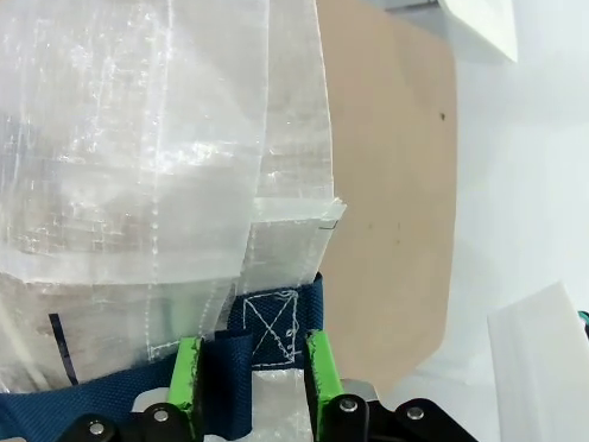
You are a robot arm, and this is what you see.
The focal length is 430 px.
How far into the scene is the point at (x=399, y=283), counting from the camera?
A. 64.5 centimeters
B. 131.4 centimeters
A
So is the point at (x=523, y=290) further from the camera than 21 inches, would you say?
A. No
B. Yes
B
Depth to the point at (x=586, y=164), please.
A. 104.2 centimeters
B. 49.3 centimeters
A
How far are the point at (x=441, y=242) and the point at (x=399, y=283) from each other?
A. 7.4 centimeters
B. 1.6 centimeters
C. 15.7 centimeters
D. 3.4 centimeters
C
